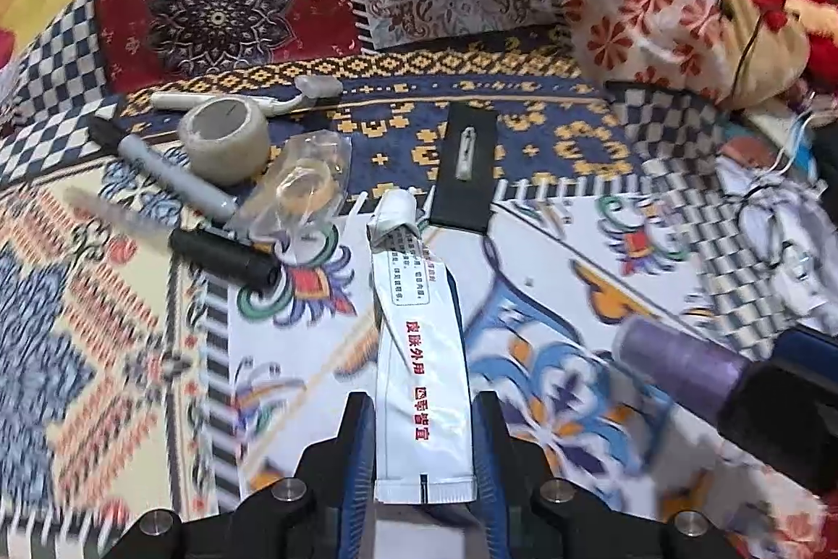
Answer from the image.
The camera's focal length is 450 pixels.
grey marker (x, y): (164,169)
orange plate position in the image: not visible
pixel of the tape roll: (226,138)
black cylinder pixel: (226,258)
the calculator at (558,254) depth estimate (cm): not in frame
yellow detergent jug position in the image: yellow detergent jug not visible
